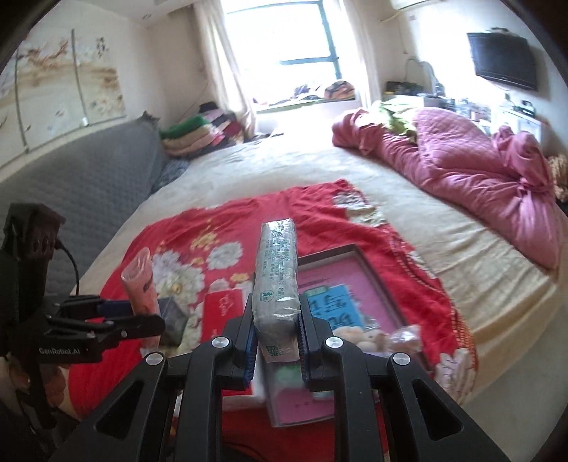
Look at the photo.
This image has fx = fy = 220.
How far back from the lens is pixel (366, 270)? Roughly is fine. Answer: About 407 millimeters from the camera.
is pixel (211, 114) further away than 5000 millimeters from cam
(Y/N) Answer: N
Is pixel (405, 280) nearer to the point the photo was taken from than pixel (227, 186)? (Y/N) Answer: Y
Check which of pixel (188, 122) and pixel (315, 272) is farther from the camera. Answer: It would be pixel (188, 122).
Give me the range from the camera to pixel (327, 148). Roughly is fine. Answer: 1162 millimeters, roughly.
